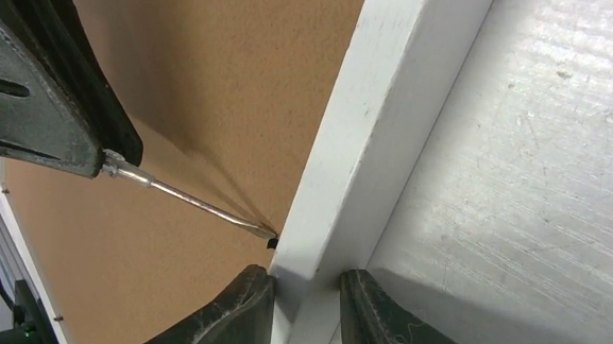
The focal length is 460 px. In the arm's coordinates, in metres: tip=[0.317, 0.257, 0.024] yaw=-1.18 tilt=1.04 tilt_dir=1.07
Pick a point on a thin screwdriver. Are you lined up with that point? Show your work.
Thin screwdriver: pixel (117, 167)
Going straight down, the gripper lands at: (305, 276)
Error right in the picture ~ -0.066 m
Error up in the picture ~ 0.035 m
Picture right, in the arm's axes = (cos(yaw), sin(yaw)) = (cos(-1.18), sin(-1.18)) = (0.381, -0.925)
Picture up, in the arm's axes = (-sin(yaw), cos(yaw)) = (0.925, 0.381)
Move = error right * picture right + error up * picture up = -0.066 * (0.381, -0.925) + 0.035 * (0.925, 0.381) = (0.007, 0.074) m
Goal = tip + move = (0.317, 0.257) + (0.007, 0.074) = (0.324, 0.331) m
Length of the move = sqrt(0.007**2 + 0.074**2) = 0.074 m
Lined up (within 0.02 m)? 0.074 >= 0.02, so no
